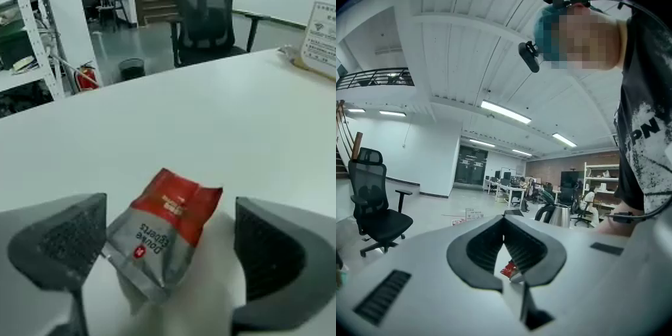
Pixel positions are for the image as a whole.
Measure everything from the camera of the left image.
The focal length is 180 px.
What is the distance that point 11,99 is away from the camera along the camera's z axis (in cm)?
111.2

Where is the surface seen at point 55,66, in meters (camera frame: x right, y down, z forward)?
(-0.762, -0.617, 0.935)

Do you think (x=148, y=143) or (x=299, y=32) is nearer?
(x=148, y=143)

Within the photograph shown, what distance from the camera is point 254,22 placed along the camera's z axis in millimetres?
830

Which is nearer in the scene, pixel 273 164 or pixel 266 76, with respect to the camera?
pixel 273 164

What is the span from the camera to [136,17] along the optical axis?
7.789 ft

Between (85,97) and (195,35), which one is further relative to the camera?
(195,35)

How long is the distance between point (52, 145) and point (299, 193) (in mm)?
239

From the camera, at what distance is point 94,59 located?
1.10 m

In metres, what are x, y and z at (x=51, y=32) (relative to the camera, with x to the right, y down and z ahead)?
(-0.802, -0.829, 0.835)

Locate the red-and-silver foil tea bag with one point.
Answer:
(166, 229)

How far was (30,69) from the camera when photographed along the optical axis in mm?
711

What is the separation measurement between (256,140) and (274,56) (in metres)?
0.24

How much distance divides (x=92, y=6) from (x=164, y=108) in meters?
4.74

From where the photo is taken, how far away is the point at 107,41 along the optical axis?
234.1 cm

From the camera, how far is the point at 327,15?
0.15 m

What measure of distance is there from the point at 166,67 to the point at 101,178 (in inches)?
72.65

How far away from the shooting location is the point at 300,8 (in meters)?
1.89
